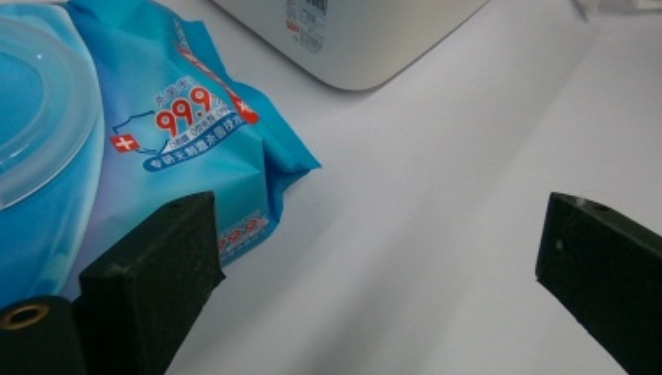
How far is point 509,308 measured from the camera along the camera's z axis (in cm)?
18.5

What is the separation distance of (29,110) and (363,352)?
0.15m

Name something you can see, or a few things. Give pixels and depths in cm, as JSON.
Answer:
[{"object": "blue wet-wipe pack", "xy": [104, 139], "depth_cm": 12.1}]

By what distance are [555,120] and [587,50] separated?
103mm

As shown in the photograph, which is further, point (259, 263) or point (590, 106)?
point (590, 106)

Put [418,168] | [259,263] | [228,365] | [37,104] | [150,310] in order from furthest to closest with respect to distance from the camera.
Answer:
1. [418,168]
2. [259,263]
3. [228,365]
4. [37,104]
5. [150,310]

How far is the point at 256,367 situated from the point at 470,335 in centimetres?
9.8

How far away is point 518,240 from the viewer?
0.675ft

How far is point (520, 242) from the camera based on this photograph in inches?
8.09

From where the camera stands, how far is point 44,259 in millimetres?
104

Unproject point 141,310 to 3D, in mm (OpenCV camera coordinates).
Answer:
(-31, 20, 63)

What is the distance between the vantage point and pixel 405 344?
170 millimetres

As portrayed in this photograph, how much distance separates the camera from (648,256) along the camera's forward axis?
0.07m

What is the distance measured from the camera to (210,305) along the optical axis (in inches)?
6.52

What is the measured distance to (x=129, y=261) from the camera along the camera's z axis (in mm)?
64

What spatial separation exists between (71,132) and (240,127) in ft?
0.16

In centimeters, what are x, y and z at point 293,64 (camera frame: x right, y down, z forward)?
(-2.4, -7.9, 24.6)

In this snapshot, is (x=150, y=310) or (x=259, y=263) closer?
(x=150, y=310)
